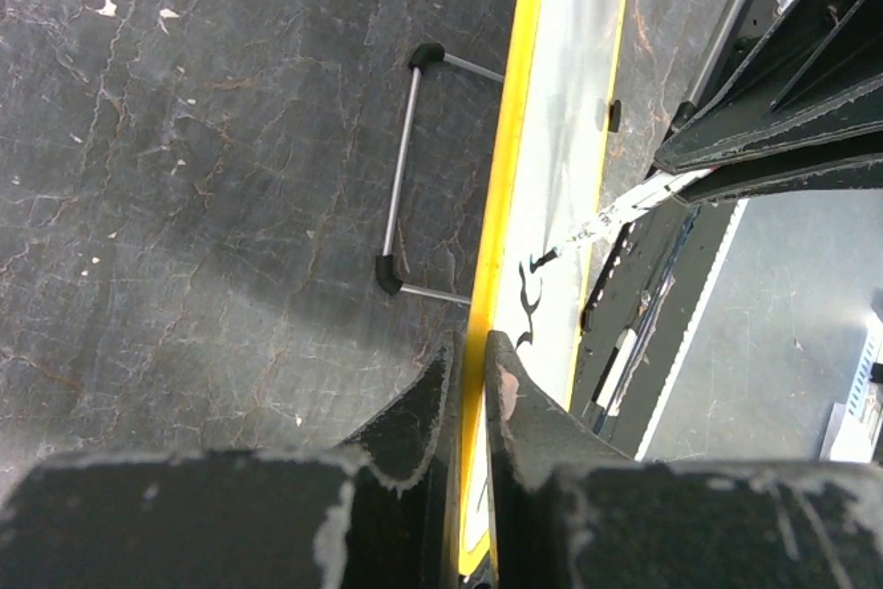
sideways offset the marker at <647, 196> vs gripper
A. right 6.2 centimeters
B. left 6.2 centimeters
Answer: A
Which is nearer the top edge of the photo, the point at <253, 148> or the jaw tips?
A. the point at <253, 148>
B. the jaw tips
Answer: A
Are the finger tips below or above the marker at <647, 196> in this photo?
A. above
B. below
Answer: B
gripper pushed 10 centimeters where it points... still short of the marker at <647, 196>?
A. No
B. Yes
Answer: A
